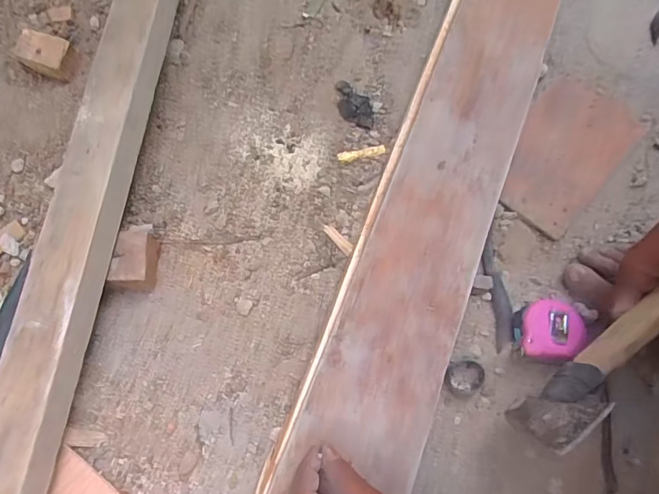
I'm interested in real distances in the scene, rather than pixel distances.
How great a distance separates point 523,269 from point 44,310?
1.692ft

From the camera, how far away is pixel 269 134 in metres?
0.594

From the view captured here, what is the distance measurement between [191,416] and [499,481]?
12.40 inches

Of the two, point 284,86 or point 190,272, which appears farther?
point 284,86

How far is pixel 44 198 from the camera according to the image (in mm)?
534

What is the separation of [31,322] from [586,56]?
28.59 inches

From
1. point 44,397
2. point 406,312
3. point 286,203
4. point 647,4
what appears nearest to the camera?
point 44,397

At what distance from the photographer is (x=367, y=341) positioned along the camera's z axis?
17.97 inches

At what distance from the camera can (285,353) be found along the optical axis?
1.622 feet

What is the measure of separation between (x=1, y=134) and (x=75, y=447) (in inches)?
15.77

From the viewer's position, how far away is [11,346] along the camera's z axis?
409mm

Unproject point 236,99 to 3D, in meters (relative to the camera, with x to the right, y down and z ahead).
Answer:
(-0.121, -0.187, 0.612)

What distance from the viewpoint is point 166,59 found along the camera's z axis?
623 millimetres

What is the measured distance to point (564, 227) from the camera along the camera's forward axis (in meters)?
0.574

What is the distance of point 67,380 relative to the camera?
40.9 centimetres

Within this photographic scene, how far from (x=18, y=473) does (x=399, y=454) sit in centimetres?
33.9

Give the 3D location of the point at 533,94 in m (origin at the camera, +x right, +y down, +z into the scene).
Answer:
(0.248, -0.185, 0.620)

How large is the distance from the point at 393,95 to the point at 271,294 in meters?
0.302

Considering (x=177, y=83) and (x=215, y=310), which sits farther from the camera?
(x=177, y=83)

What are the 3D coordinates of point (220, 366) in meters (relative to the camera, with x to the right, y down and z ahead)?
(-0.116, 0.127, 0.482)

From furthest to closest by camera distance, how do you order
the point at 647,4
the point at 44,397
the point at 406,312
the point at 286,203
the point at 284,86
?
1. the point at 647,4
2. the point at 284,86
3. the point at 286,203
4. the point at 406,312
5. the point at 44,397

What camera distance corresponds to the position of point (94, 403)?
1.492 feet

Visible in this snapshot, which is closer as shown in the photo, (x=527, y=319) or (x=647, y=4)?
(x=527, y=319)
